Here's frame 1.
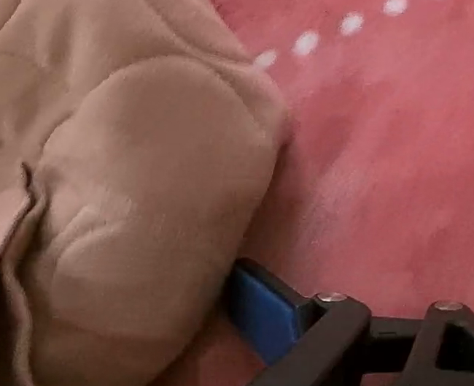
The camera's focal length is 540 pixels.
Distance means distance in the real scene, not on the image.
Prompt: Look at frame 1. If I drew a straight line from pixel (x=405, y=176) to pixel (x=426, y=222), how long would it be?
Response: 1.5 cm.

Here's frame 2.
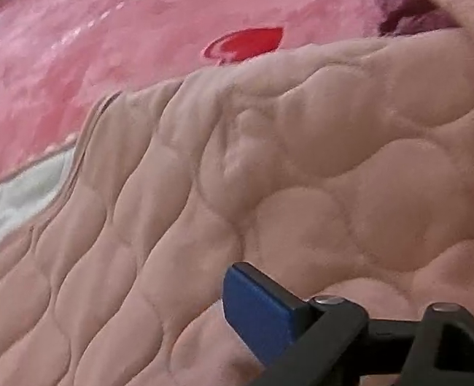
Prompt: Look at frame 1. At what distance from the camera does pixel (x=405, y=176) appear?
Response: 13.8 cm.

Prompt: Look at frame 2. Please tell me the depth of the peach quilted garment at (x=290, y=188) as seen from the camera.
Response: 18.6 cm.

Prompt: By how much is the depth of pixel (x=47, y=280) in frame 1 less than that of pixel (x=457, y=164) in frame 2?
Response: 3.7 cm.

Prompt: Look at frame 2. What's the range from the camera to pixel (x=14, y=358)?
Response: 19.5 cm.

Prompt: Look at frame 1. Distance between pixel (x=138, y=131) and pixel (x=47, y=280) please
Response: 4.2 cm.

